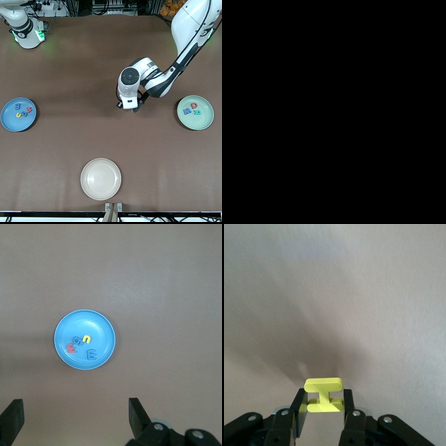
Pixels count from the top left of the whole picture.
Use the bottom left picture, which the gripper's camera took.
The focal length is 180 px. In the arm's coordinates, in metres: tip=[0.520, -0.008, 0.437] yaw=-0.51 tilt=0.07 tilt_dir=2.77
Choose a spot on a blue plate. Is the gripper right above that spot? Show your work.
Blue plate: pixel (105, 327)
Where the gripper would land: (93, 337)
Gap right in the image ≈ 0.041 m
Gap up in the image ≈ 0.032 m
Image right, in the arm's axes = (cos(yaw), sin(yaw)) = (cos(-0.51), sin(-0.51)) = (0.873, -0.488)
Image up, in the arm's axes = (-sin(yaw), cos(yaw)) = (0.488, 0.873)
Move = gap right × image right + gap up × image up = 0.041 × (0.873, -0.488) + 0.032 × (0.488, 0.873) = (0.051, 0.008) m
New position = tip + move = (0.520, -0.008) + (0.051, 0.008) = (0.571, 0.000) m
Length of the move = √(0.051² + 0.008²) = 0.052 m
Lined up (within 0.02 m)? 0.052 ≥ 0.02, so no
